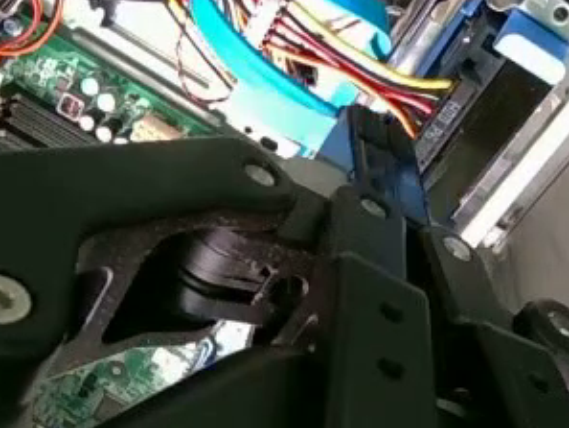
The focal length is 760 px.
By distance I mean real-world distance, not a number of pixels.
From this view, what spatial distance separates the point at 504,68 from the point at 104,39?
0.721 feet

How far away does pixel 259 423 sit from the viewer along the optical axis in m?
0.079

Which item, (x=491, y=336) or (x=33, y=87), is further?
(x=33, y=87)

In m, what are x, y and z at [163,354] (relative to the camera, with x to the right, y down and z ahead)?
(-0.065, 0.075, 0.412)

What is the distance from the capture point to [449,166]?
18.9 centimetres

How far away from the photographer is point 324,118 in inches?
6.11

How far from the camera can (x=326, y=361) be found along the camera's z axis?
0.083m

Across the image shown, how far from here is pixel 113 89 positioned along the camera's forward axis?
0.345m

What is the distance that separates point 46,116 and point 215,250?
0.866 feet

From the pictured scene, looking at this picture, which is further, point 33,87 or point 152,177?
point 33,87

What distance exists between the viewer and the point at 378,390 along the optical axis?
79 mm

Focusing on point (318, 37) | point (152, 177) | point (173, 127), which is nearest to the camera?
point (152, 177)

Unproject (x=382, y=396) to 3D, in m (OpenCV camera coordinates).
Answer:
(0.010, 0.019, 0.079)

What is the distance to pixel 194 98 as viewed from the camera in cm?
34.8

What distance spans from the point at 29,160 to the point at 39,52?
10.75 inches

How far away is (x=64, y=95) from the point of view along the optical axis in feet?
1.134

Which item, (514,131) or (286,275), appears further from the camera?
(514,131)

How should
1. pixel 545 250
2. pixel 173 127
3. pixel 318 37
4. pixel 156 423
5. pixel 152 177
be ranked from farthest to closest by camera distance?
pixel 173 127 → pixel 545 250 → pixel 318 37 → pixel 152 177 → pixel 156 423

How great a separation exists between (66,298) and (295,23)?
11.1cm

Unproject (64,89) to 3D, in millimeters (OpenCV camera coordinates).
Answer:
(-100, -57, 349)

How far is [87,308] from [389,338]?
0.038m

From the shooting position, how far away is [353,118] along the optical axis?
153 mm

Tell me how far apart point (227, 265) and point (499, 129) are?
9.8cm
